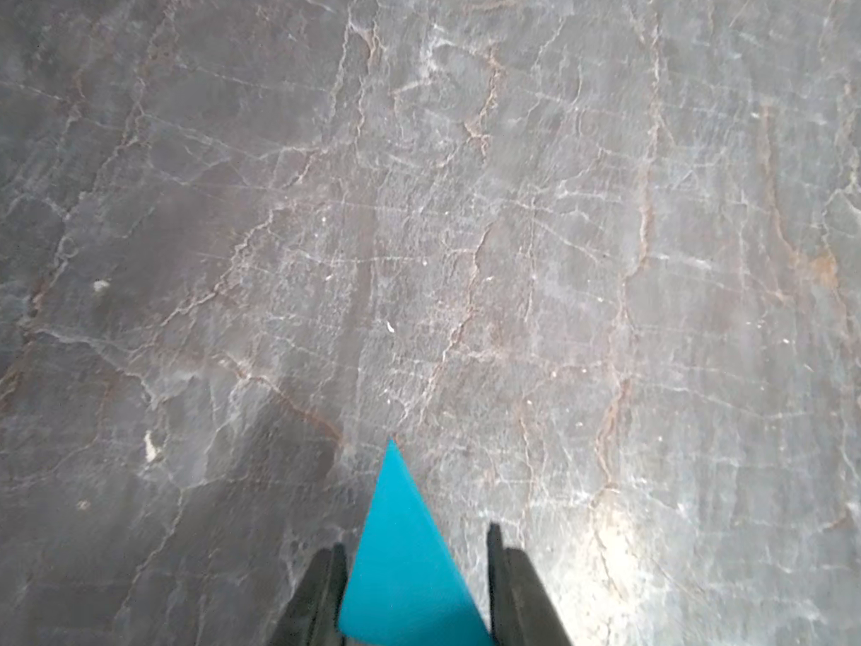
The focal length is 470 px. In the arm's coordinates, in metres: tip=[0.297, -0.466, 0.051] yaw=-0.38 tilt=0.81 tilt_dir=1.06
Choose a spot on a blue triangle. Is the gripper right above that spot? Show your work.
Blue triangle: at (407, 608)
Going straight down, the gripper lands at: (416, 583)
Error right in the image ~ -0.004 m
Error up in the image ~ -0.001 m
Image right, in the arm's axes = (cos(yaw), sin(yaw)) = (cos(-0.38), sin(-0.38)) = (0.929, -0.371)
Image up, in the arm's axes = (-sin(yaw), cos(yaw)) = (0.371, 0.929)
Move = error right * image right + error up * image up = -0.004 * (0.929, -0.371) + (-0.001) * (0.371, 0.929) = (-0.004, 0.001) m
Target = tip + move = (0.297, -0.466) + (-0.004, 0.001) = (0.293, -0.465) m
Length of the move = sqrt((-0.004)**2 + 0.001**2) = 0.004 m
Lined up (within 0.02 m)? 0.004 < 0.02, so yes
